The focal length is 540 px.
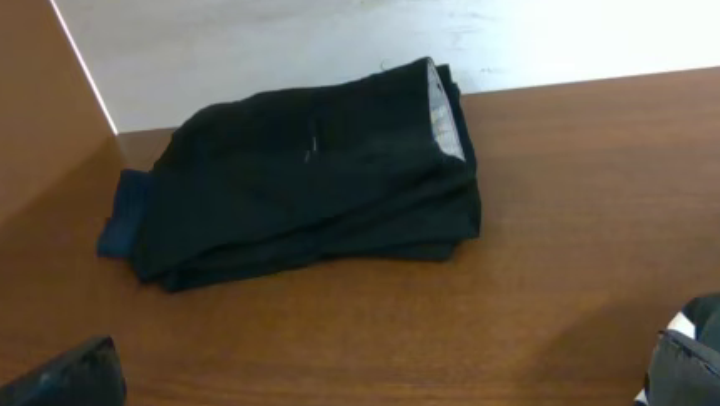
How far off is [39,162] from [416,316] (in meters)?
0.541

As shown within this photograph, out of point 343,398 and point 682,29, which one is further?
point 682,29

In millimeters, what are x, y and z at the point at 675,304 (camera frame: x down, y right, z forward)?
(59, 182, 305)

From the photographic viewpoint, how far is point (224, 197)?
0.418 metres

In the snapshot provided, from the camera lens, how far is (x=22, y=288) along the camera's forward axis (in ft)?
1.600

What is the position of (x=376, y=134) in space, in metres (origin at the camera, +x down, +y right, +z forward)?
(-0.058, 0.015, 0.456)

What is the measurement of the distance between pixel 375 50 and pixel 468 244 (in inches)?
12.27

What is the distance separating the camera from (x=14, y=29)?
64.5cm

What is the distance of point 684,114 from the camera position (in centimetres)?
47.6

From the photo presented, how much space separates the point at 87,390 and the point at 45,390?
0.010m

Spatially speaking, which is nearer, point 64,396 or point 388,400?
point 64,396

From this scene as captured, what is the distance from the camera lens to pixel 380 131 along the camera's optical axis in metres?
0.462

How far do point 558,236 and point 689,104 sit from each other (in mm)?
235

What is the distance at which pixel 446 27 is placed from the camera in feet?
1.920

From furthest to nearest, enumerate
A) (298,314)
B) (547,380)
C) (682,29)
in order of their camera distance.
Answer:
(682,29) → (298,314) → (547,380)

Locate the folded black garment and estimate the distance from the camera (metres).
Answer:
[306, 171], 0.409 metres

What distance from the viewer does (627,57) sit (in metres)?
0.556

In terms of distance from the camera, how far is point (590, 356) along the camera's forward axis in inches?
11.50
